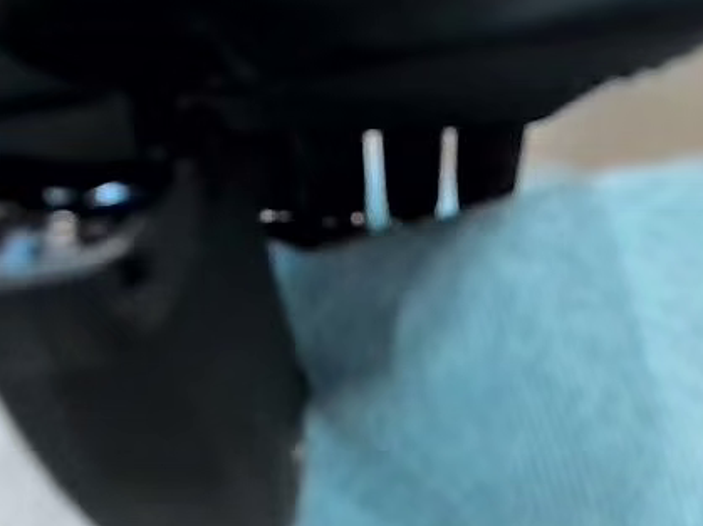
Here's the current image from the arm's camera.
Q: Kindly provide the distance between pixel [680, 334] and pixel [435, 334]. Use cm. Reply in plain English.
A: The direct distance between pixel [680, 334] and pixel [435, 334] works out to 4.4 centimeters.
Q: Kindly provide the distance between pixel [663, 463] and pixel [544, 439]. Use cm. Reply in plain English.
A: The direct distance between pixel [663, 463] and pixel [544, 439] works out to 2.1 centimeters.
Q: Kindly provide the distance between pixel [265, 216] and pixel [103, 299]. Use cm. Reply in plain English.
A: The direct distance between pixel [265, 216] and pixel [103, 299] works out to 4.2 centimeters.
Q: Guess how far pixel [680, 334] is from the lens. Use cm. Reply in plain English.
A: The z-distance from the camera to pixel [680, 334] is 8.6 centimeters.
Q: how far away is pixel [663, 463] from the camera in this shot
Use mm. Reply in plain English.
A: In camera coordinates, pixel [663, 463] has a depth of 87 millimeters.
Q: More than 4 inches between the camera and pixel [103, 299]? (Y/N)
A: N.
